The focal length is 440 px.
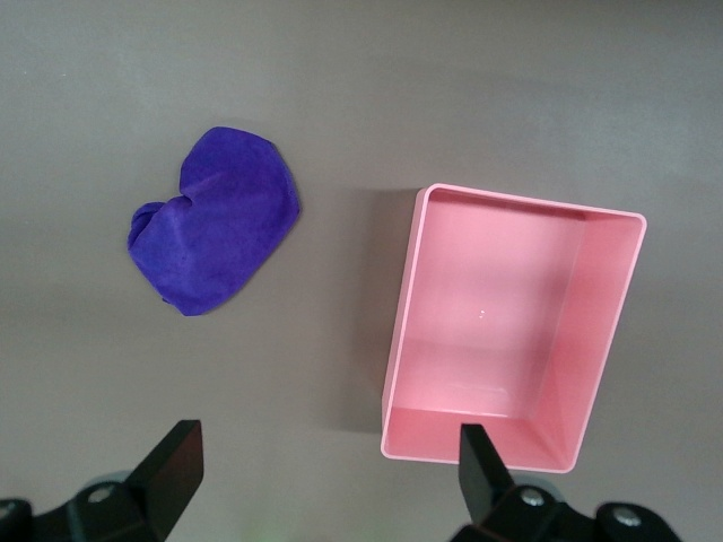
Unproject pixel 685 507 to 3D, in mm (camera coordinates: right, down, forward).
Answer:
(499, 366, 675)

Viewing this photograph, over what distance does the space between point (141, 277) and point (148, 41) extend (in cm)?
27.5

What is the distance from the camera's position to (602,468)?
65.1cm

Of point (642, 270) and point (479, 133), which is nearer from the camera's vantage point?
point (479, 133)

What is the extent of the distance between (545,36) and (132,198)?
0.52 metres

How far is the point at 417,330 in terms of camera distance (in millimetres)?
579

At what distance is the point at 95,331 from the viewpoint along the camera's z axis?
1.847ft

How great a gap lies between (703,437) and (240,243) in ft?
2.37

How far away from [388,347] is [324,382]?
99 millimetres

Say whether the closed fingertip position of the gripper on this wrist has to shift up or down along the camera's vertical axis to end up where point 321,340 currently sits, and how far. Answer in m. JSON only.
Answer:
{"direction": "down", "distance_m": 0.030}

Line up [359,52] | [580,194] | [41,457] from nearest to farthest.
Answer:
[359,52]
[580,194]
[41,457]

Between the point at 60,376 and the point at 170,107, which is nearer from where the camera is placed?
the point at 170,107

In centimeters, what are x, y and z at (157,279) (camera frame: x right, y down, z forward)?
(-25.2, 0.8, 53.1)

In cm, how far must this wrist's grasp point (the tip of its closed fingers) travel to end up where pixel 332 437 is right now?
48.6

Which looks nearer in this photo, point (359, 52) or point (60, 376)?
point (359, 52)

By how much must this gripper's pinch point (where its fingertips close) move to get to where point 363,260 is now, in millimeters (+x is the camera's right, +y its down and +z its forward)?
(9, -76, 392)

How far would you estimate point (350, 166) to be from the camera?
52.7cm

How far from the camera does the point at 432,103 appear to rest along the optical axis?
0.51m

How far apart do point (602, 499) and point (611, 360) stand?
234mm

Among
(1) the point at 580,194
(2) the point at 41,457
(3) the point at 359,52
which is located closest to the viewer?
(3) the point at 359,52

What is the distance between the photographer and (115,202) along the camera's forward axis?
52.5cm

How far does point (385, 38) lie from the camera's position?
494 millimetres

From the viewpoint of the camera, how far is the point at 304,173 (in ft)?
1.73

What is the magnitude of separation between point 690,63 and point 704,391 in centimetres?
44.7

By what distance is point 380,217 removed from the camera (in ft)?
1.78

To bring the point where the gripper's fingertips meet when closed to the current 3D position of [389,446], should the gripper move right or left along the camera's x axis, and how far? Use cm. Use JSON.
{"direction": "right", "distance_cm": 4.1}

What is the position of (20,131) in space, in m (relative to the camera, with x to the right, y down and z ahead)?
(-0.396, -0.163, 0.499)
